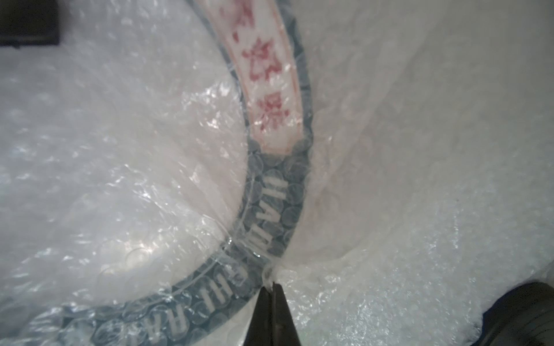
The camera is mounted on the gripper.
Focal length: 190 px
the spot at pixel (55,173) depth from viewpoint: 78 millimetres.
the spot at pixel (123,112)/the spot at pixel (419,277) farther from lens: The spot at pixel (419,277).
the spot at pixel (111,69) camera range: 74 millimetres.
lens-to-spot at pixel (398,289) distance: 149 millimetres.
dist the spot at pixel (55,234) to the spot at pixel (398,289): 212 millimetres.
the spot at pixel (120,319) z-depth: 103 millimetres.
